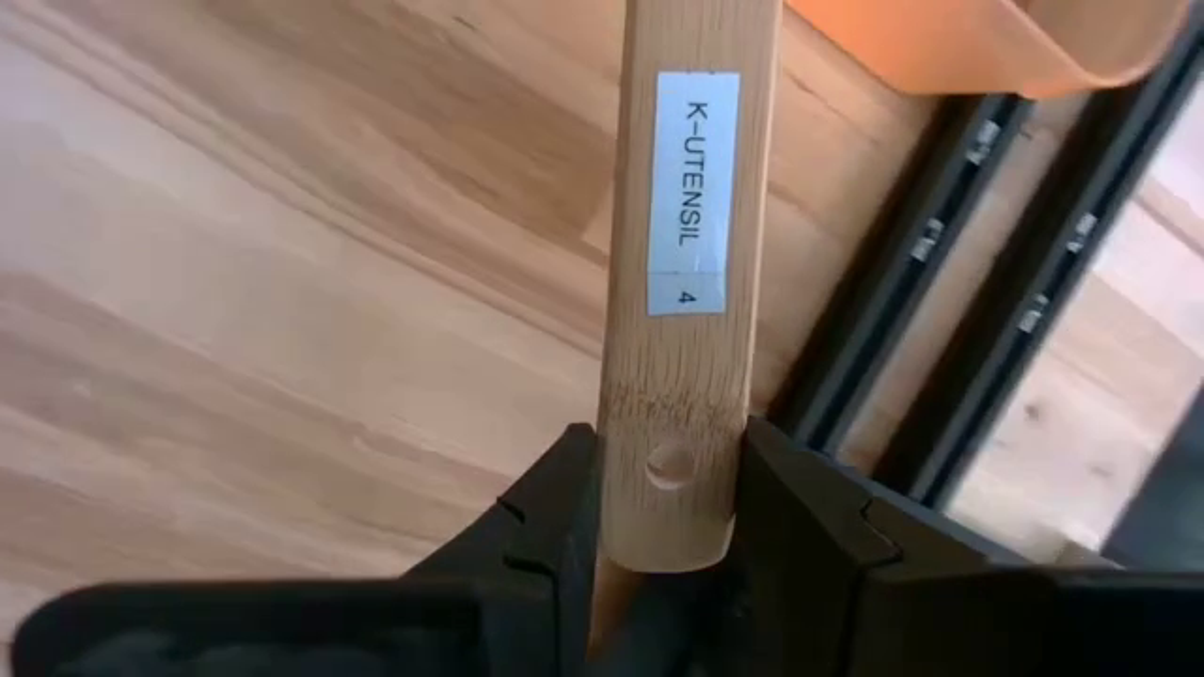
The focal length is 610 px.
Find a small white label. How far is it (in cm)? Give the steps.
Pixel: (685, 188)
Edges: (686, 313), (699, 72)
Apparent size = sqrt((699 - 686)**2 + (313 - 72)**2) = 241 px
Actual size ~ 3.5 cm
Depth = focal length * actual size / apparent size = 610 * 3.5 / 241 = 8.9 cm
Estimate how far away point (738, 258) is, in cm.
9.3
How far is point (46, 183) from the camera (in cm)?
15.7
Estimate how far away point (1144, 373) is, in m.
0.267
